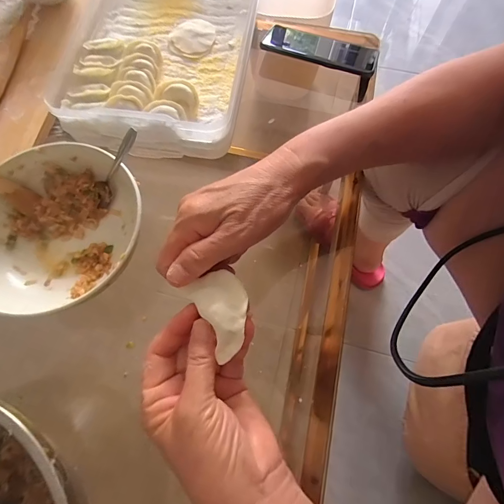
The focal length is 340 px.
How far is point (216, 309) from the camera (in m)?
0.229
